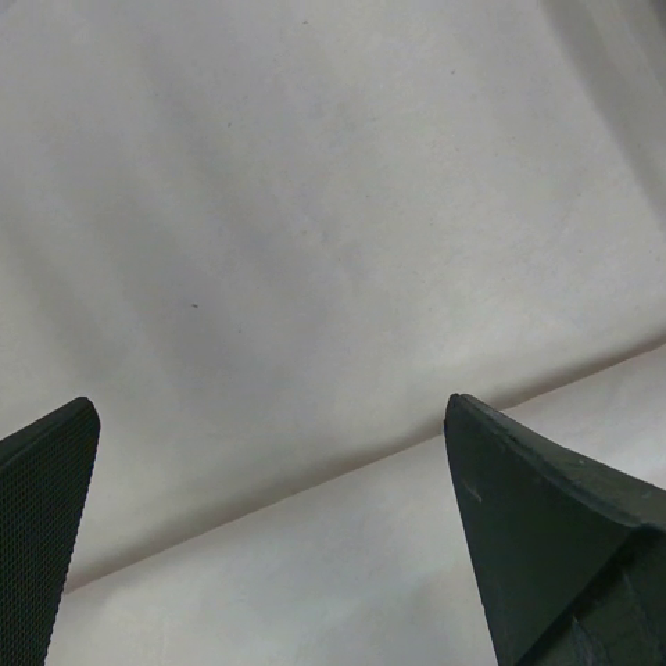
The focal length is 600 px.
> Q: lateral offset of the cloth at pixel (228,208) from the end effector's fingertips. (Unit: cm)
Maybe 1.7 cm left.
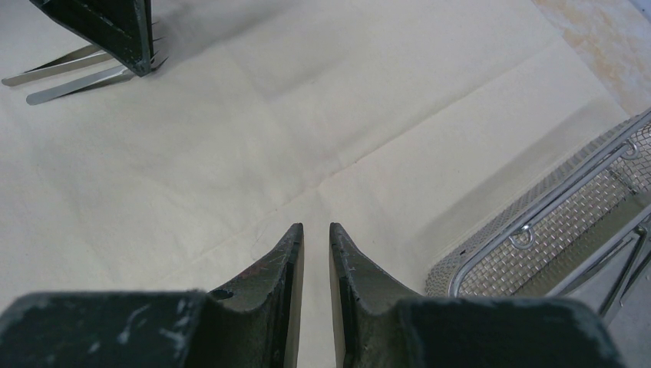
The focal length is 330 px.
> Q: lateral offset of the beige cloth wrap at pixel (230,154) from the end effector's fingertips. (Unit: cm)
Maybe 7.5 cm left.
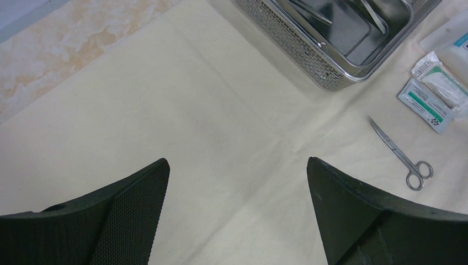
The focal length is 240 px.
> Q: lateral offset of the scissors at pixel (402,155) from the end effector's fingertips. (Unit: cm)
Maybe 25.9 cm right.
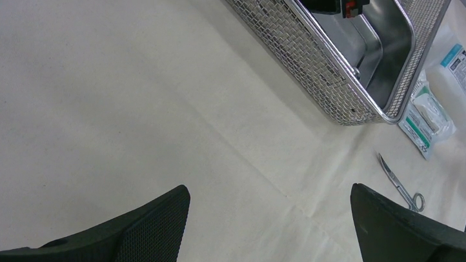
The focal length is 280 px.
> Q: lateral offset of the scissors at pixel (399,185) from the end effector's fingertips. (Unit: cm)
Maybe 18.3 cm right.
